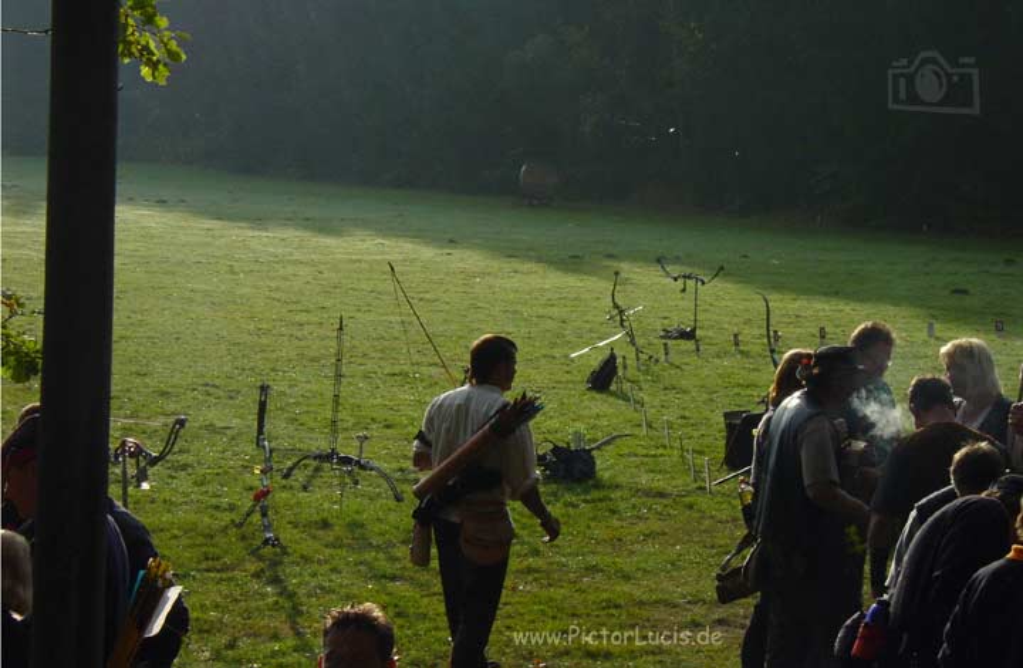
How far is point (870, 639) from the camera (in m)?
5.652
